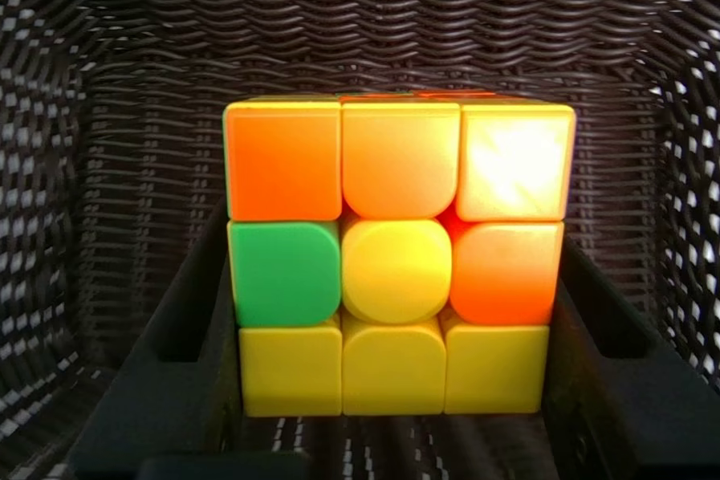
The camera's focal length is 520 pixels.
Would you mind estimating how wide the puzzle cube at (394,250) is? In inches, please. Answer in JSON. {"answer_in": 0.8}
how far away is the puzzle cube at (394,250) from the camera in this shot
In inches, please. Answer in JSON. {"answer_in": 3.7}
